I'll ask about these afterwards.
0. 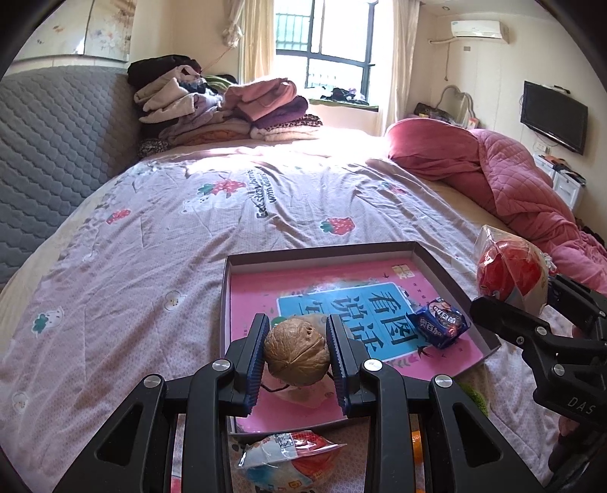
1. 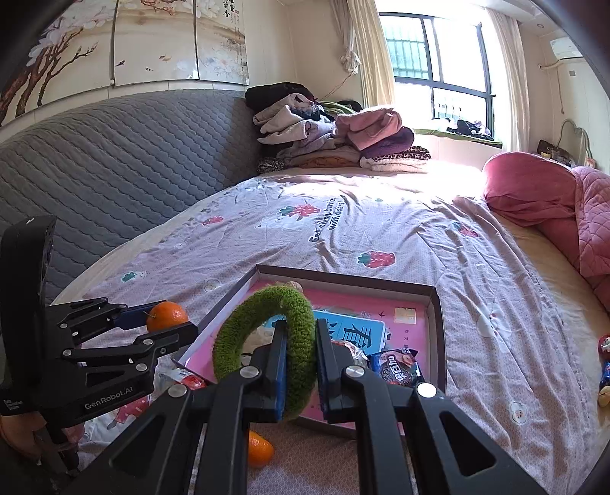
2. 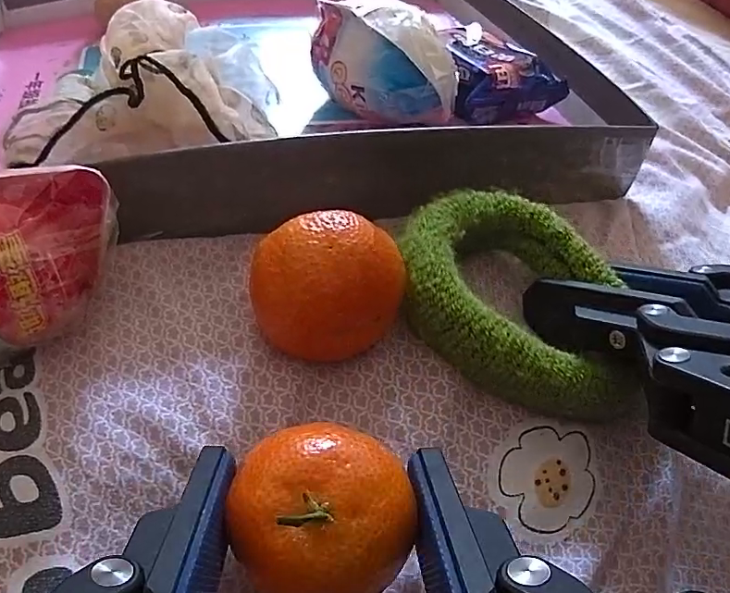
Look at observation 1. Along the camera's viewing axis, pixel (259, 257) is 19 inches out.
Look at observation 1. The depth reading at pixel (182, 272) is 18 inches.
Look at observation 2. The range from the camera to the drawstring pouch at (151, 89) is 6 inches.
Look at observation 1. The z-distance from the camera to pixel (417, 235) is 19 inches.
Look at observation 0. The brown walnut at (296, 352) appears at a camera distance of 3 inches.
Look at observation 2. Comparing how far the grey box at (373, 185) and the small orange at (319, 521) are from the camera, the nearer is the small orange.
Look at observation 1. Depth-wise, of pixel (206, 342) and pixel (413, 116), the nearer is pixel (206, 342).
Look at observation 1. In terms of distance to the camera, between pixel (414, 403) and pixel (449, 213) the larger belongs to pixel (449, 213).
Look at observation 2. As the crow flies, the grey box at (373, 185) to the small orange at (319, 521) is 5 inches.
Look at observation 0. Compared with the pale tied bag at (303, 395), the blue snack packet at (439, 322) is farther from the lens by 2 inches.
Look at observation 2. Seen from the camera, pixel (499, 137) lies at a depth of 8 inches.
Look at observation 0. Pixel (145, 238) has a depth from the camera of 14 inches.
